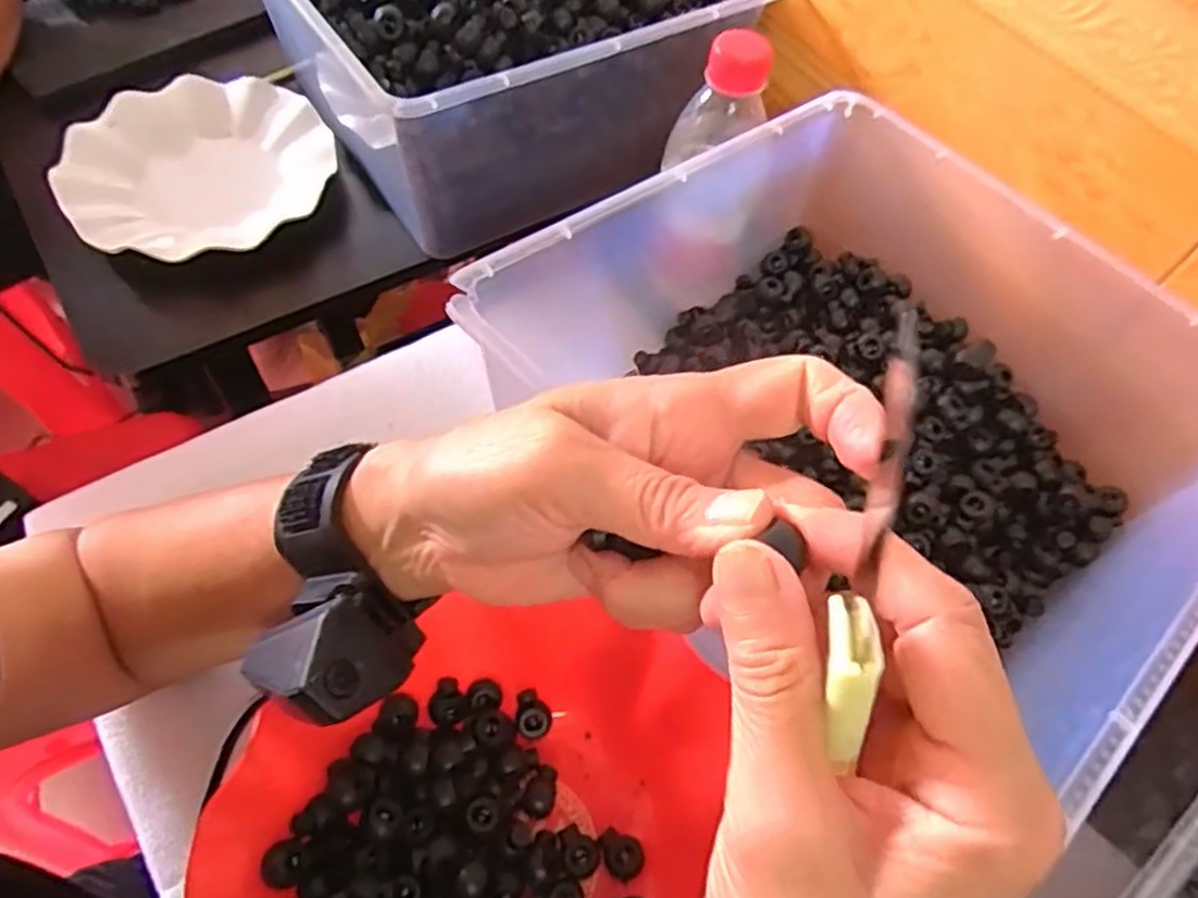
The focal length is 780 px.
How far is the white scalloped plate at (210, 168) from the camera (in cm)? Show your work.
Edge pixels: (49, 185), (335, 136)
Actual span: about 20.8 cm
Span in the image = sqrt((335 - 49)^2 + (185 - 136)^2) = 290 px
Distance = focal length * actual span / span in the image = 780 * 20.8 / 290 = 55.9 cm
